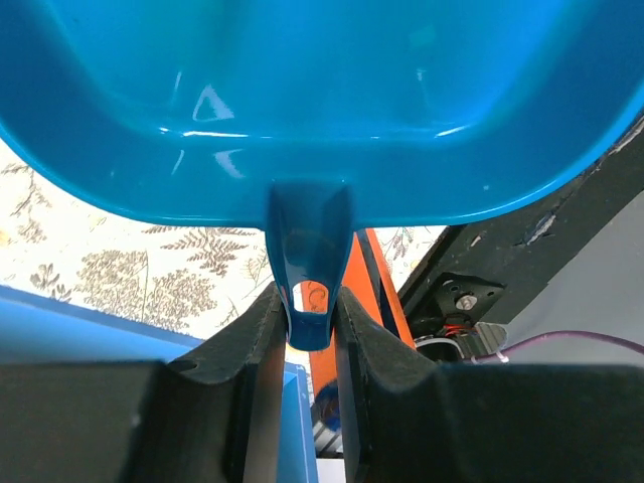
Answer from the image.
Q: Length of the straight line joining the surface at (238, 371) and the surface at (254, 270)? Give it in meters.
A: 0.239
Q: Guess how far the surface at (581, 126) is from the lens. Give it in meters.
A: 0.078
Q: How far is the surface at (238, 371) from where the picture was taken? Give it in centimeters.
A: 6.9
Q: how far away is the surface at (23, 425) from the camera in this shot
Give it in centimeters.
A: 3.1
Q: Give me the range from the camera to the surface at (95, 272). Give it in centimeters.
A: 28.7
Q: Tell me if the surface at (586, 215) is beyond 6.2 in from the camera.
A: yes
